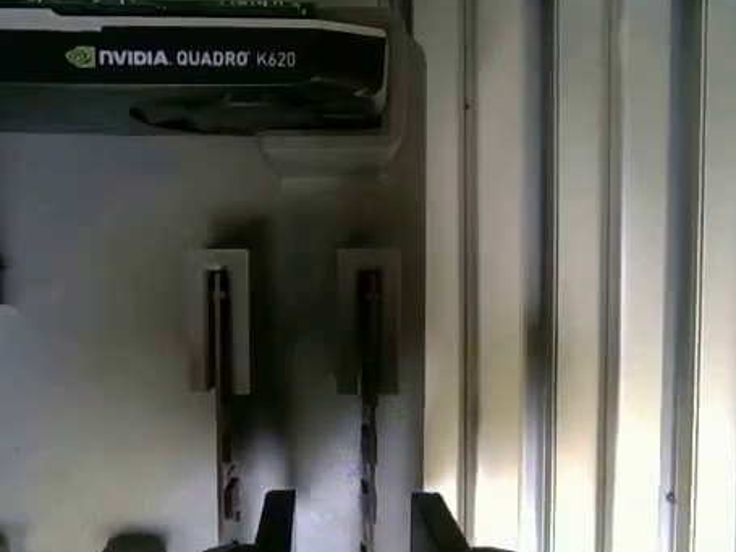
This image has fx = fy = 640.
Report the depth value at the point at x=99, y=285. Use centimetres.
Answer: 17.1 centimetres
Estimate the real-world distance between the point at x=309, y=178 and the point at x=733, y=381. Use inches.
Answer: 5.2 inches
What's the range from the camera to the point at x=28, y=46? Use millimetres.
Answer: 97 millimetres
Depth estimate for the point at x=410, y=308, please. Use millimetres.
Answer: 178 millimetres
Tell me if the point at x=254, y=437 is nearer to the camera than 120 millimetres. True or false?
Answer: False
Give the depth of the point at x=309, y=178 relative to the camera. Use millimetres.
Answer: 174 millimetres
